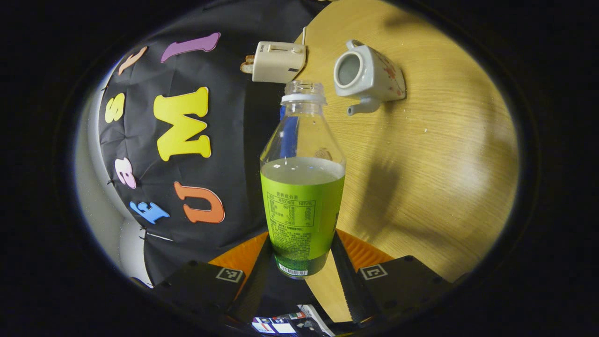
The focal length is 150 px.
In camera coordinates, pixel column 276, row 237 has a depth of 106 millimeters.
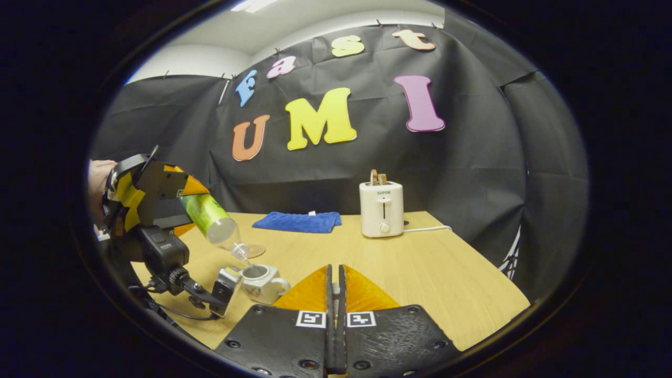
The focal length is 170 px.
In camera coordinates, pixel column 377, row 148 has a depth of 611 millimeters.
